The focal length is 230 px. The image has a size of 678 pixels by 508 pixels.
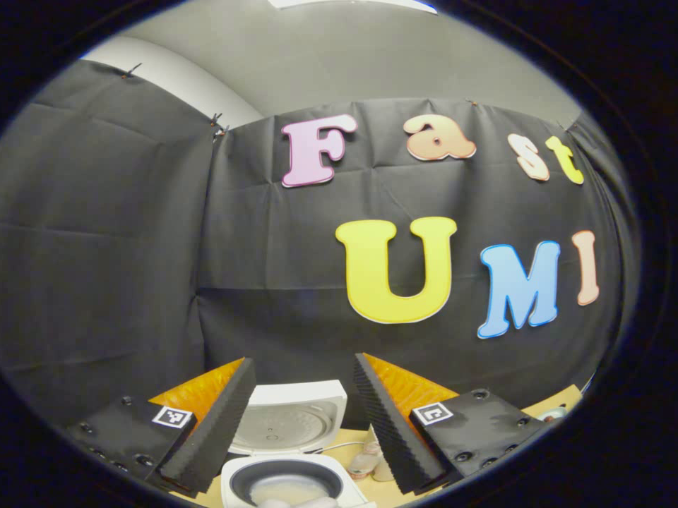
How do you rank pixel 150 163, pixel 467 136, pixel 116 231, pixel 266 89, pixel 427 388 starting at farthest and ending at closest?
pixel 266 89
pixel 467 136
pixel 150 163
pixel 116 231
pixel 427 388

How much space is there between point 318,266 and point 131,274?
581mm

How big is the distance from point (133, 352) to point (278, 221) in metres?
0.686

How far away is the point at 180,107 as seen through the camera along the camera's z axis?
58.7cm

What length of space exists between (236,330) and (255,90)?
100.62 inches

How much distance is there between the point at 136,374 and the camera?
1.202 feet

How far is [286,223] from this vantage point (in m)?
0.718

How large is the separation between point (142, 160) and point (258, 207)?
480mm

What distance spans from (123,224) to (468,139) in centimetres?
120.3

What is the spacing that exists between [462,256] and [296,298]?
0.529m

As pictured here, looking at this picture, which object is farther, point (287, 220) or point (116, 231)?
point (287, 220)

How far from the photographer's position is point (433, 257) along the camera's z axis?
0.618 meters

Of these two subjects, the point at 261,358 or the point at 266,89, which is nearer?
the point at 261,358

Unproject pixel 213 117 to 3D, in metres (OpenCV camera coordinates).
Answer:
(-0.610, -0.826, 0.832)

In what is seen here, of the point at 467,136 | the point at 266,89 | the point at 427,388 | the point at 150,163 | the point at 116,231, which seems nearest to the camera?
the point at 427,388

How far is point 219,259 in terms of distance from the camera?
724 mm

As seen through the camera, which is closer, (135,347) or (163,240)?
(135,347)

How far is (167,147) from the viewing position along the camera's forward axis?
1.868 ft

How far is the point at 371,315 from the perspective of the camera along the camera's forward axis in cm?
62.6

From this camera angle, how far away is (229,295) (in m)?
0.697

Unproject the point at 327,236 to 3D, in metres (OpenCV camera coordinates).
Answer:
(-0.035, -0.063, 0.690)

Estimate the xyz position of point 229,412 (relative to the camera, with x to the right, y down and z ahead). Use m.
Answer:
(-0.049, 0.089, 0.074)

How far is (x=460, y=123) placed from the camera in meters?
0.652
